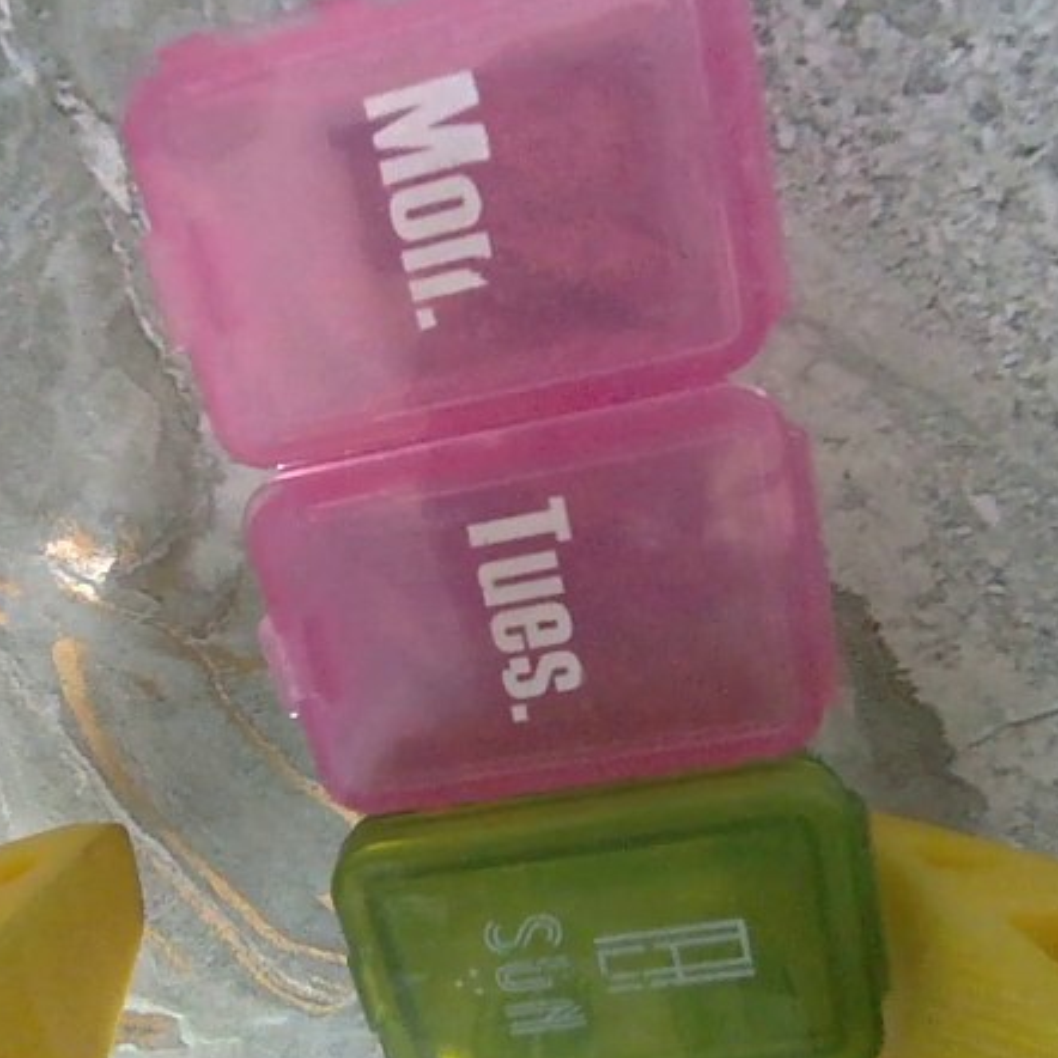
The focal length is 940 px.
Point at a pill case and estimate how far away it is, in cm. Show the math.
Pixel: (676, 927)
Edge pixels: (358, 984), (877, 909)
Size in pixels = sqrt((877 - 358)^2 + (984 - 909)^2) = 524 px
Real size ≈ 4.1 cm
Distance = focal length * real size / size in pixels = 940 * 4.1 / 524 = 7.4 cm
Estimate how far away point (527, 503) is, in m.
0.07
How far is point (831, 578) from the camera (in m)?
0.09
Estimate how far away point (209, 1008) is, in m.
0.11
